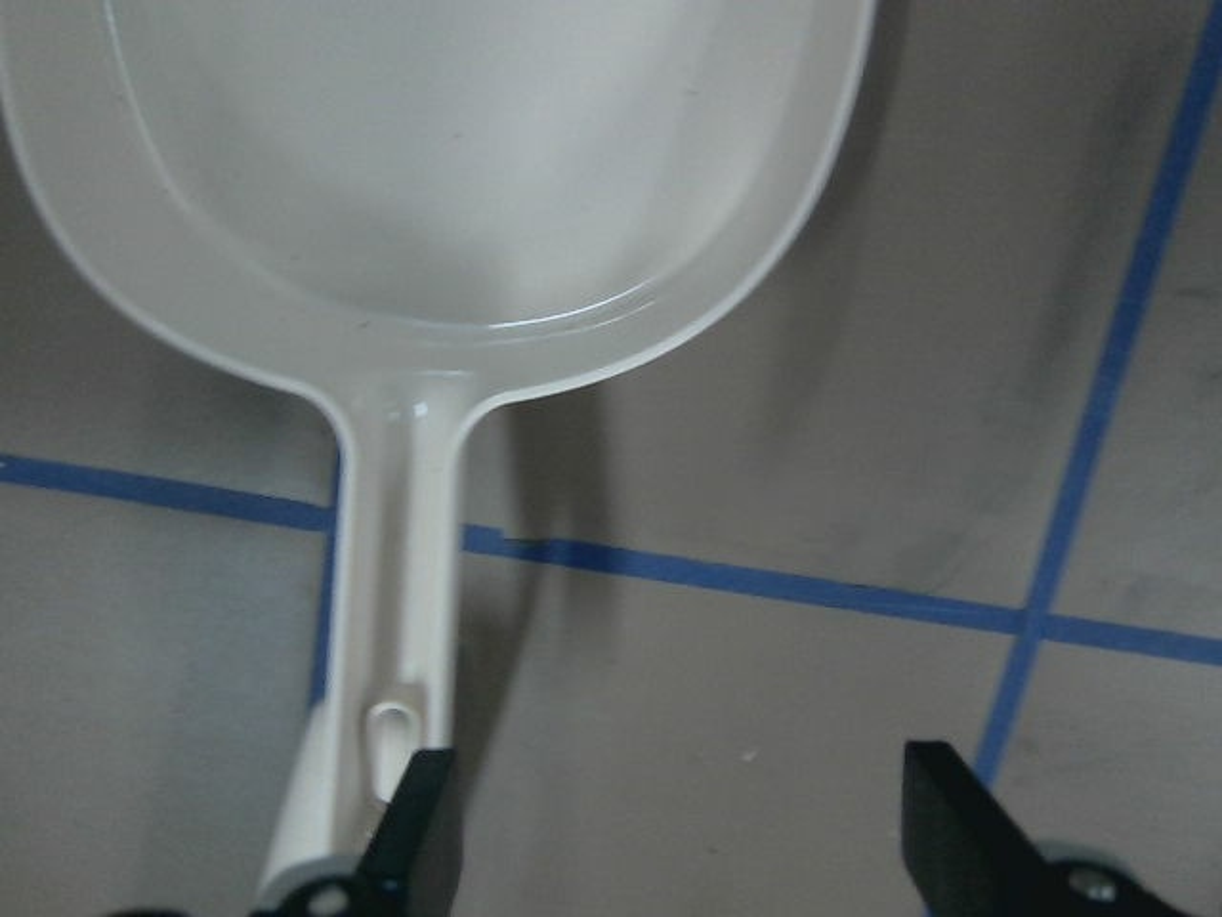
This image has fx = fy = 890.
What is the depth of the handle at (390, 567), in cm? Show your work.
Physical span ≈ 12.5 cm
Edge pixels: (350, 853), (417, 376)
Span in the image = √((417 − 350)² + (853 − 376)²) = 482 px
Distance from the camera = focal length × physical span ÷ span in the image = 890 × 12.5 ÷ 482 = 23.1 cm
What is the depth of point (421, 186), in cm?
27.2
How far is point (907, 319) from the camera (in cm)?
28.6
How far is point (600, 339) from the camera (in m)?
0.25
